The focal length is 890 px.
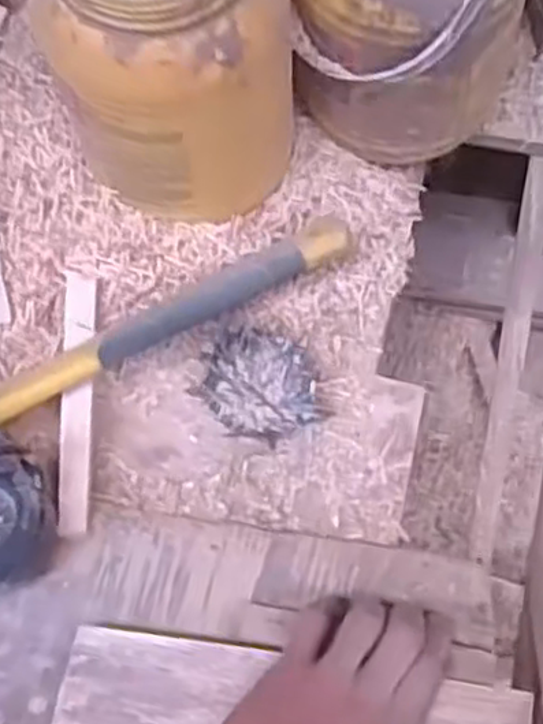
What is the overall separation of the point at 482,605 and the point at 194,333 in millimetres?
282

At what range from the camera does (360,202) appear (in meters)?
0.69

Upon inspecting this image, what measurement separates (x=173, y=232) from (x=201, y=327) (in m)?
0.07

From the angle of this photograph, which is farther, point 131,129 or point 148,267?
point 148,267

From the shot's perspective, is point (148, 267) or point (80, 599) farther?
point (148, 267)

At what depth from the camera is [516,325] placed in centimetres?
68.0

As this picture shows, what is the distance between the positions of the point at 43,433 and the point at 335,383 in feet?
0.70

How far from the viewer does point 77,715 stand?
1.690 ft

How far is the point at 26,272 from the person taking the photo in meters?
0.67

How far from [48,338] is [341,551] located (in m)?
0.27

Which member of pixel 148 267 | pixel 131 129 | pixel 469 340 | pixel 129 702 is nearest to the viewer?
pixel 129 702

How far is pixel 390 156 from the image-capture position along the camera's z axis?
68.4cm

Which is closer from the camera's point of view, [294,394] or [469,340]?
[294,394]

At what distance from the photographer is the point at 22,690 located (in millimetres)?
547

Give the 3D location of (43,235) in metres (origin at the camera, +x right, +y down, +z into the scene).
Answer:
(-0.167, -0.091, 0.671)

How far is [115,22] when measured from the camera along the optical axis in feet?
1.73

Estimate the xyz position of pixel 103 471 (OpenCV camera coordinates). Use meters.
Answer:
(-0.118, 0.079, 0.625)

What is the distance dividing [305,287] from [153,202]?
0.413 feet

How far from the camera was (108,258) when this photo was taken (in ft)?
2.18

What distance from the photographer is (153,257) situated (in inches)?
26.22

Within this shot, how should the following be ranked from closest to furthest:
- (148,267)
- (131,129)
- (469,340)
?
(131,129)
(148,267)
(469,340)

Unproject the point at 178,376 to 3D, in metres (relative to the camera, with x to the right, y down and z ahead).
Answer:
(-0.068, 0.012, 0.656)

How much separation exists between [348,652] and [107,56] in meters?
0.37
